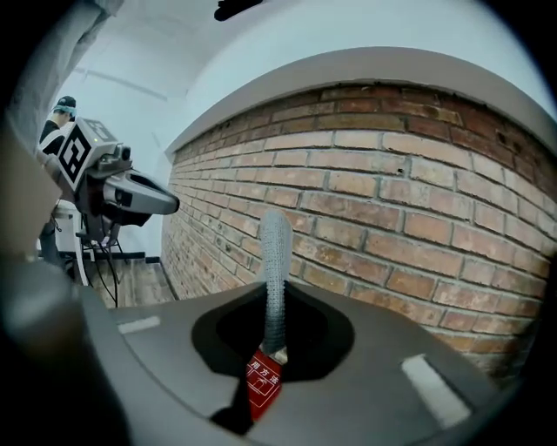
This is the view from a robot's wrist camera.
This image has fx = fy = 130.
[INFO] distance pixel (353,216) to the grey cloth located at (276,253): 24 cm.
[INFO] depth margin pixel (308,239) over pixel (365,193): 7 cm.
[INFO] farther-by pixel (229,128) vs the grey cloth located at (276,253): 49 cm.
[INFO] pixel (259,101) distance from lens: 40 cm.
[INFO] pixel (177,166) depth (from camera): 116 cm.
